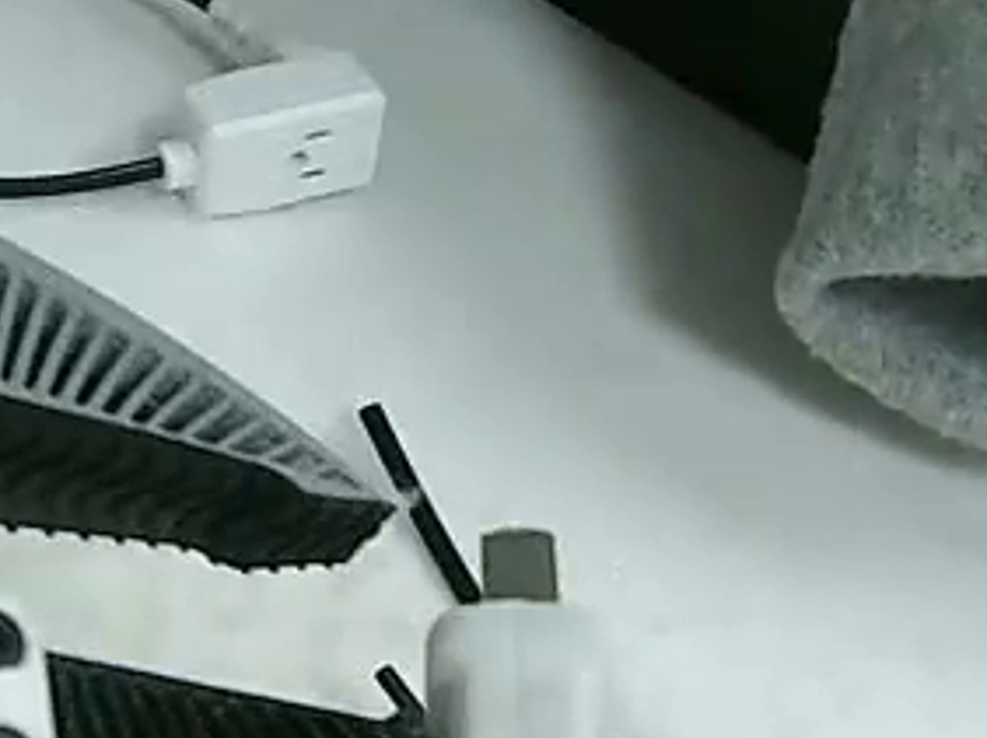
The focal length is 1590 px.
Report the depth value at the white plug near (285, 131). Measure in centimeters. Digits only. 39.0
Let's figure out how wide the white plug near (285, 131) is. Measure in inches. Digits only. 1.4
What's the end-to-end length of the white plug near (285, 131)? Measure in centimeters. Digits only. 5.7
